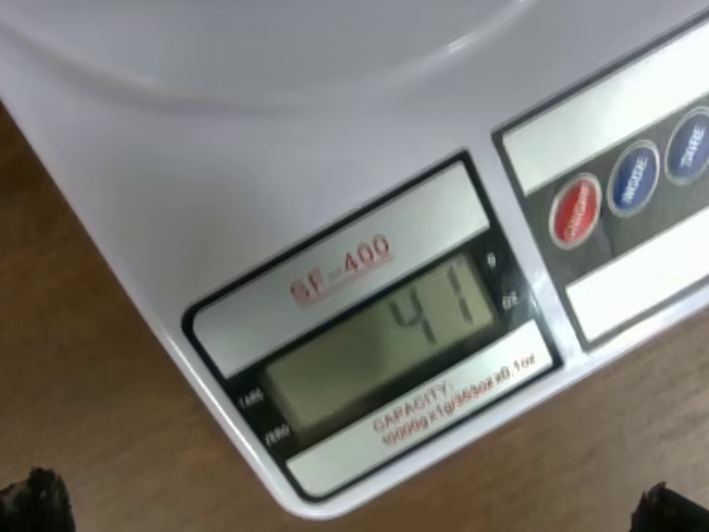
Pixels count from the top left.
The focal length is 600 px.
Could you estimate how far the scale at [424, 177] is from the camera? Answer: 121mm.
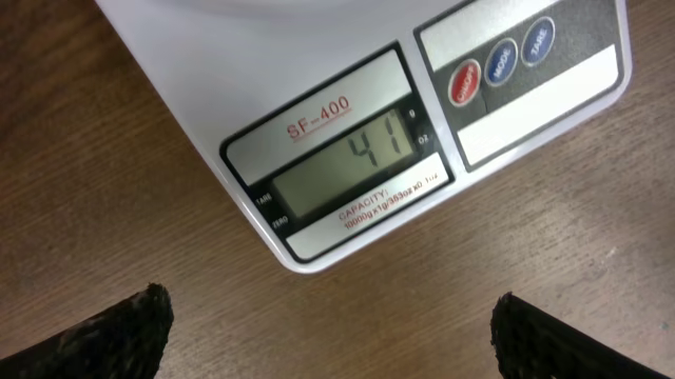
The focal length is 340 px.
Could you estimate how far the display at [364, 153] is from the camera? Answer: 121mm.
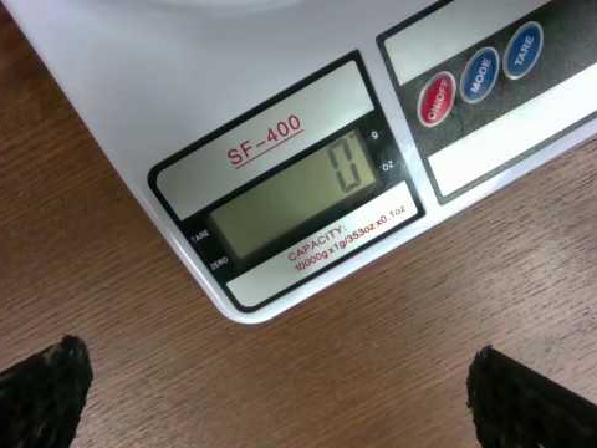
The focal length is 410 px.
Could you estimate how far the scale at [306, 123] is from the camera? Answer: 114mm.
